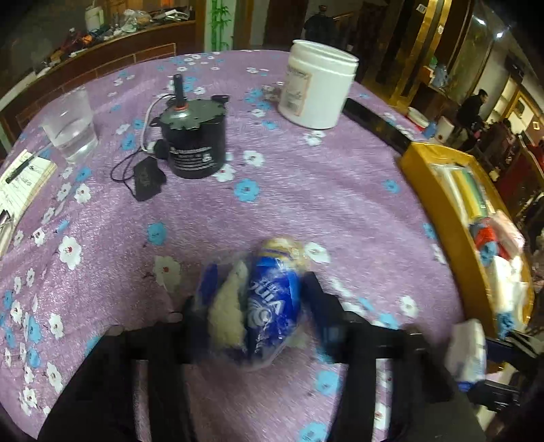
* **distance from camera to pixel 193,103 (centimeters):** 16
* **far object pixel 340,331 vs pixel 149,128:** pixel 149,128
* **depth diff pixel 136,213 - pixel 329,374 (centimeters):** 4
